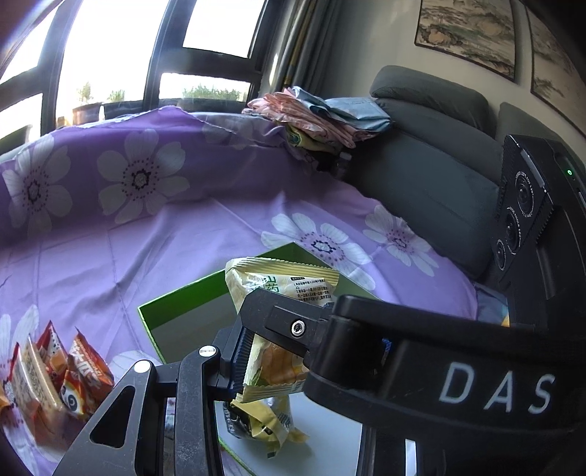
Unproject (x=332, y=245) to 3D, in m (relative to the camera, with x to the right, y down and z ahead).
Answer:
(0.083, -0.010, 0.447)

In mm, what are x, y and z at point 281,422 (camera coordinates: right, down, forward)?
(-7, 123, 128)

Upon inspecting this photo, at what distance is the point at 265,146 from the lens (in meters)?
0.571

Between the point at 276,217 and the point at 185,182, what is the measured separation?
0.776ft

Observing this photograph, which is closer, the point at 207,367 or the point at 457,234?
the point at 207,367

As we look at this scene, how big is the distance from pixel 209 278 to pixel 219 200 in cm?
30.9

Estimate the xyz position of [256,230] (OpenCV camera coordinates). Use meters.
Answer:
(-0.063, -0.037, 0.409)

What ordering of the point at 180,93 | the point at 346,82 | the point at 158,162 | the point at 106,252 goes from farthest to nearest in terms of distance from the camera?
the point at 346,82 > the point at 180,93 > the point at 158,162 > the point at 106,252

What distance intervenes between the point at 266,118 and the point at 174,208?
16.18 inches

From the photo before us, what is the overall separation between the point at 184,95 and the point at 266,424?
142.3 centimetres

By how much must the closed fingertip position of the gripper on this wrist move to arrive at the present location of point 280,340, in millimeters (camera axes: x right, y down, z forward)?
(-3, -4, -57)

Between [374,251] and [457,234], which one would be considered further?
[457,234]

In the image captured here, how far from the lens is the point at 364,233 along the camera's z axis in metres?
0.566

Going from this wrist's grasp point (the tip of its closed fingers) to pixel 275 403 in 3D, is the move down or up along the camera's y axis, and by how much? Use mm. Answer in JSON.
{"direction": "down", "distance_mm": 75}

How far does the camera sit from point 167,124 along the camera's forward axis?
0.421m

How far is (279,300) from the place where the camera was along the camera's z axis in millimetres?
81

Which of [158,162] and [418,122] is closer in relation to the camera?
[158,162]

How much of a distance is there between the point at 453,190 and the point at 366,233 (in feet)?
1.162

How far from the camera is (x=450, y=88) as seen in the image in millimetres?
587

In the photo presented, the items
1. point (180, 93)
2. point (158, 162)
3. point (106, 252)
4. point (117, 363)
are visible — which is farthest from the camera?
point (180, 93)

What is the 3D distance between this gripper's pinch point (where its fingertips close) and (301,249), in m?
0.154

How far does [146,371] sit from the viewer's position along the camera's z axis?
0.204 ft

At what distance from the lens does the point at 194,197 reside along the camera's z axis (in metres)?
0.461

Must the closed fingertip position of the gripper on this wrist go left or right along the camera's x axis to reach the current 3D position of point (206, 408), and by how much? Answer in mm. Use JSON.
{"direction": "left", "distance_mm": 25}

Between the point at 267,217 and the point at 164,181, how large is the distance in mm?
264

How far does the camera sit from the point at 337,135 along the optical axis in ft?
2.098

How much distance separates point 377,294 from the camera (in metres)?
0.355
